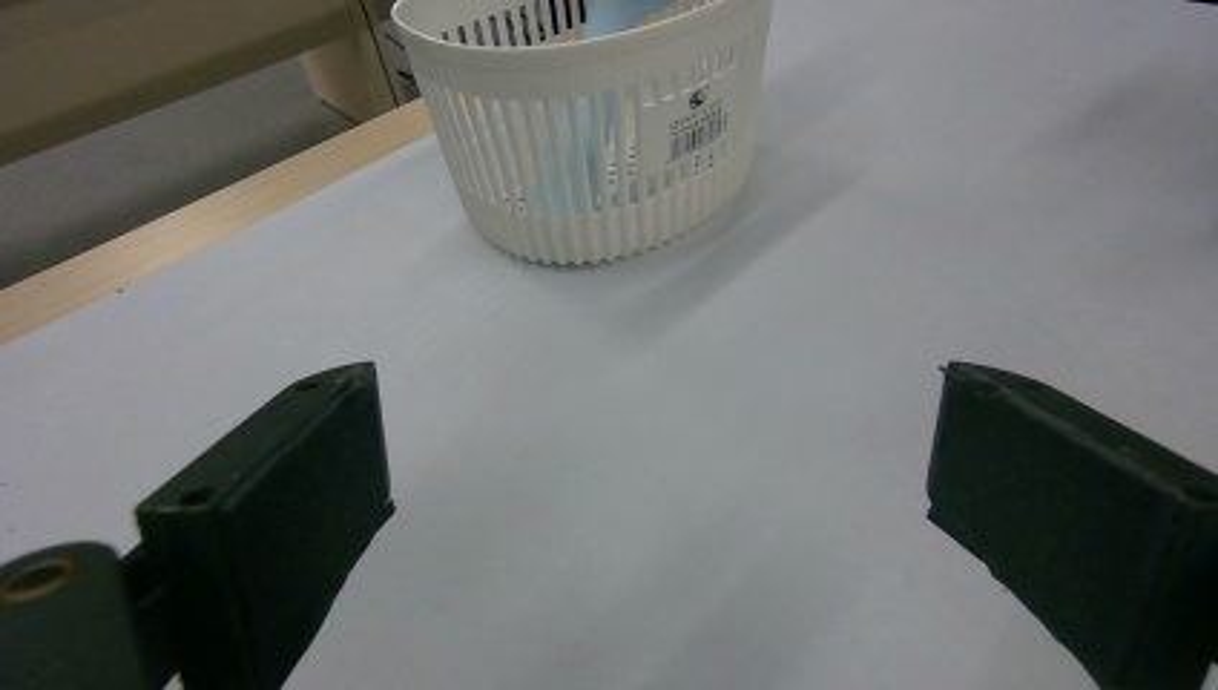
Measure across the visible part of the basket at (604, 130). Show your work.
Real size ≈ 13.9 cm
Edge pixels: (438, 132), (756, 132)
Size in pixels = 756 − 438 = 318 px
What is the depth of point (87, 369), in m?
0.268
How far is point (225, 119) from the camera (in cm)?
207.7
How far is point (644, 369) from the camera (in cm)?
24.2
